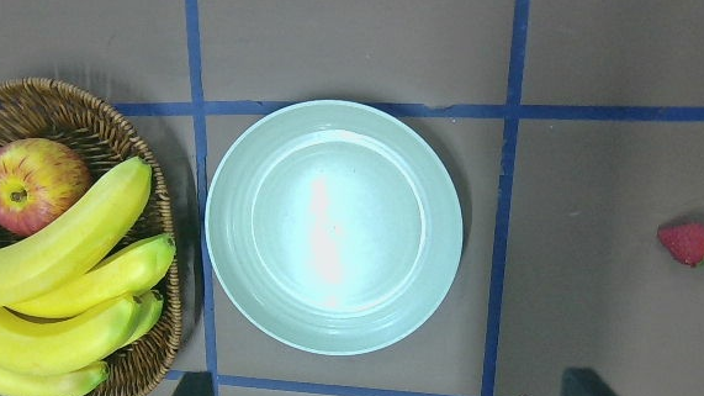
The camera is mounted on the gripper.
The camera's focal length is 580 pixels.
To move the strawberry at [689, 243] toward the middle of the image, do I slide it right or left?

left

To push the basket at [30, 107] off the nearer of the photo's left and right edges, which side of it do I poke, right or left?

right

